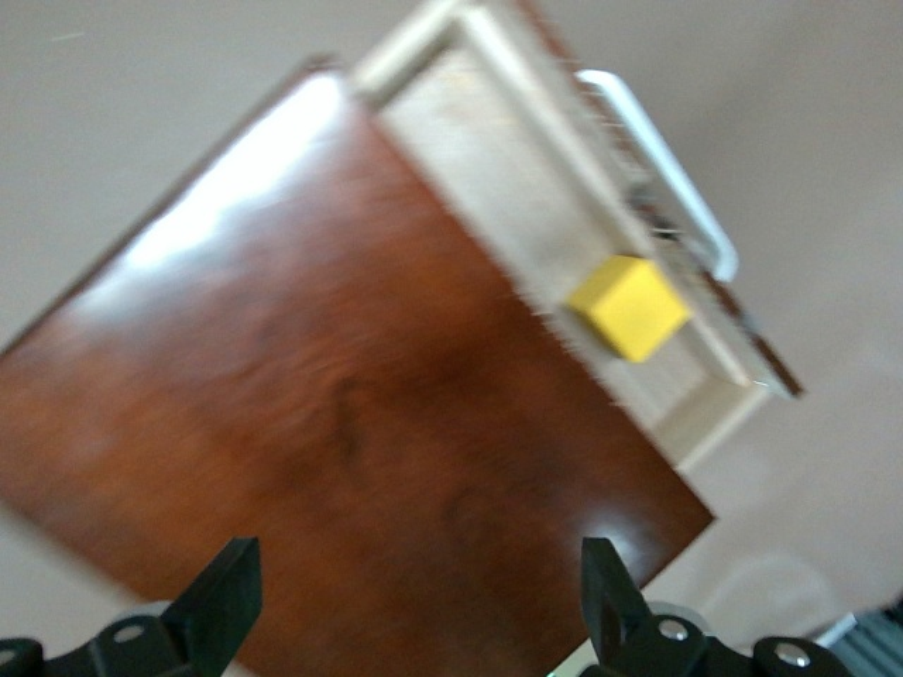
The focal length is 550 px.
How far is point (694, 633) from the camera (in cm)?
10.2
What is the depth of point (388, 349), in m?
0.28
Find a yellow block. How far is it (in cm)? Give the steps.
Location: (628, 302)
Edges: (597, 270), (666, 339)
Apparent size = sqrt((666 - 597)^2 + (339 - 270)^2) = 98 px
True size ≈ 6.5 cm
Depth = focal length * true size / apparent size = 550 * 6.5 / 98 = 36.5 cm
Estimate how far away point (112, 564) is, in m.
0.28
